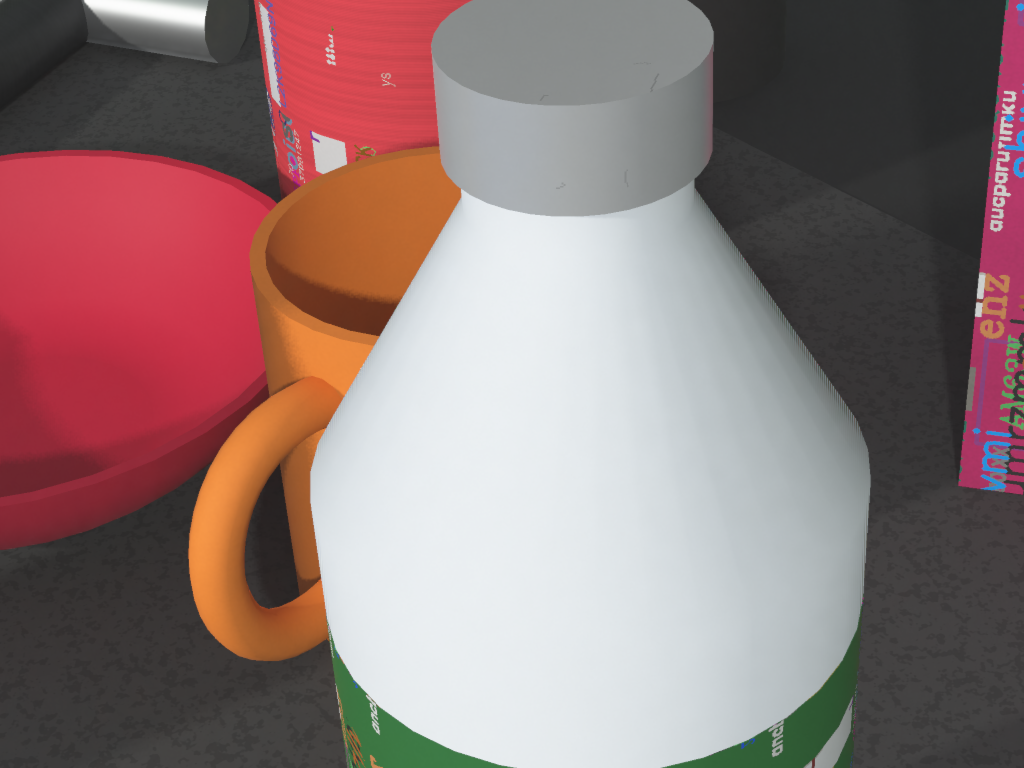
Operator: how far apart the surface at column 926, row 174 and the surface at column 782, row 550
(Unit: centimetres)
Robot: The segment joining the surface at column 926, row 174 and the surface at column 782, row 550 has a length of 34.8 centimetres.
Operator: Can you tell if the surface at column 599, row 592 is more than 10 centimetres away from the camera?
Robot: Yes
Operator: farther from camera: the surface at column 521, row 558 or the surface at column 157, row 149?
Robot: When the surface at column 521, row 558 and the surface at column 157, row 149 are compared by camera distance, the farther is the surface at column 157, row 149.
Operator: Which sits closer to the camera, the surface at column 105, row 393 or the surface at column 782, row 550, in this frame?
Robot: Of the surface at column 105, row 393 and the surface at column 782, row 550, the camera is closer to the surface at column 782, row 550.
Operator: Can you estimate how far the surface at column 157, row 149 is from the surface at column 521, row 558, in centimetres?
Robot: Going straight from the surface at column 521, row 558 to the surface at column 157, row 149 covers 39.1 centimetres.
